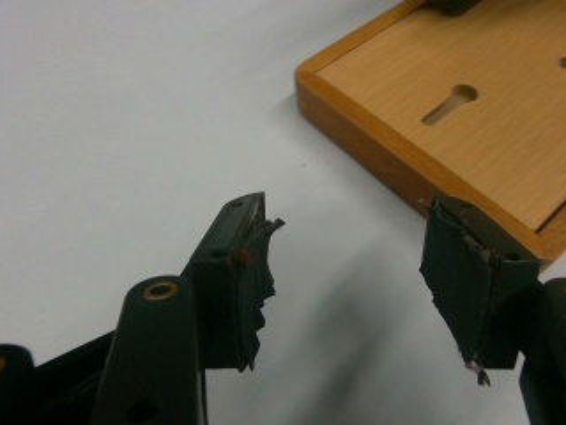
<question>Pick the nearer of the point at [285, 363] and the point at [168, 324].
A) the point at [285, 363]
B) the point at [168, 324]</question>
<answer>B</answer>
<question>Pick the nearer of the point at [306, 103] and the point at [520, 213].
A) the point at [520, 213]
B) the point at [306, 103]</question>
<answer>A</answer>
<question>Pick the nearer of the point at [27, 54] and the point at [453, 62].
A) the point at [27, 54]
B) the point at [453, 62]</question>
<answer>B</answer>
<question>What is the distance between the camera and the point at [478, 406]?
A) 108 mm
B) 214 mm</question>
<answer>A</answer>
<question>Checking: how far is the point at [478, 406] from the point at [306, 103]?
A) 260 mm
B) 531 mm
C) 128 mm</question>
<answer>C</answer>
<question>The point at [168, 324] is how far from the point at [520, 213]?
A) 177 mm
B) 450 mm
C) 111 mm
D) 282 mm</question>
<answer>C</answer>
